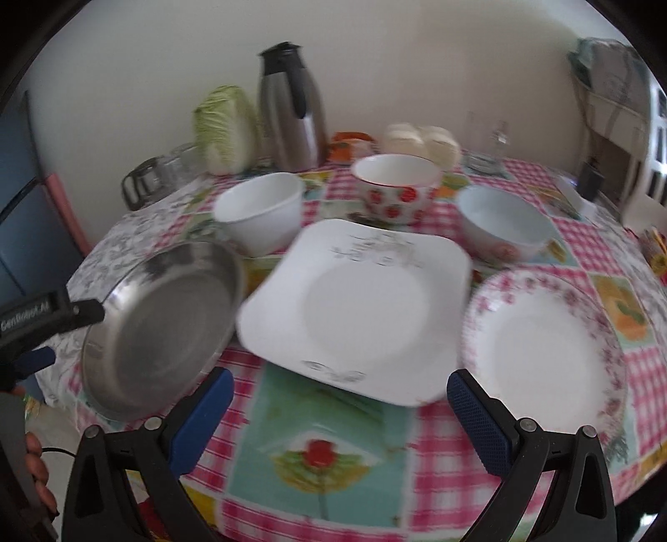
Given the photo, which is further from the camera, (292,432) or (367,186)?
(367,186)

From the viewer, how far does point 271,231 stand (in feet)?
0.860

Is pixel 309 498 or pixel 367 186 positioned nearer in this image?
pixel 309 498

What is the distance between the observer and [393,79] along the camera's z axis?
1.412ft

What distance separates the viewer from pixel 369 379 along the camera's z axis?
0.159 meters

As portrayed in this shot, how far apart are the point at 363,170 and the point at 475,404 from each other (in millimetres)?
302

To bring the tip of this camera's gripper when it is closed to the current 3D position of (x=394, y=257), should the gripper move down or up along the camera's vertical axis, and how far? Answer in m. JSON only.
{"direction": "up", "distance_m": 0.072}

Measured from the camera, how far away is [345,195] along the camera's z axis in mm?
362

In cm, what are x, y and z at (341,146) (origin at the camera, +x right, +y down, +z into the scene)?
(0.6, -27.7, 42.4)

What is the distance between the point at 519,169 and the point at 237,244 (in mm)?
579

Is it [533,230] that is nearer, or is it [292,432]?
[292,432]

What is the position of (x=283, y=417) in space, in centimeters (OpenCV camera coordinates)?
(-3.9, 8.7, 16.4)

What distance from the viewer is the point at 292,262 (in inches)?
9.42

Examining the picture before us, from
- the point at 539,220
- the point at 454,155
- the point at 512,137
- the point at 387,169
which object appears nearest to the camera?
the point at 539,220

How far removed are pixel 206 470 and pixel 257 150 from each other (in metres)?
0.585

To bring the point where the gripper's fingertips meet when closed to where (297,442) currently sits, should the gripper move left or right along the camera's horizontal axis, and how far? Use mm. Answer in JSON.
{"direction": "left", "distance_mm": 28}

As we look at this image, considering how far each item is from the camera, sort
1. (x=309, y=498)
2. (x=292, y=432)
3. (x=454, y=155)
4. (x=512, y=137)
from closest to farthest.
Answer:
1. (x=309, y=498)
2. (x=292, y=432)
3. (x=454, y=155)
4. (x=512, y=137)

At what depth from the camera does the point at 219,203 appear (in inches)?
10.96

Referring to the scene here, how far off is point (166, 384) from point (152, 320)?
0.319 ft

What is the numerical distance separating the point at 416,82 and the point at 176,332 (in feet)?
2.193

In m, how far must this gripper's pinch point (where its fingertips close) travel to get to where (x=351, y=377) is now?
0.039

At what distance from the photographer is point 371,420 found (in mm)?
157

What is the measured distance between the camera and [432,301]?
0.207m

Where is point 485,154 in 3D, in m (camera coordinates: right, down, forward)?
(0.285, -0.269, 0.382)

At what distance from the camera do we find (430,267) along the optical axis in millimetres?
224

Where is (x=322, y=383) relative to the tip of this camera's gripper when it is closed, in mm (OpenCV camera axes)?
(-13, 29, 50)

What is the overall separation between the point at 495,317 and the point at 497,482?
13.4 cm
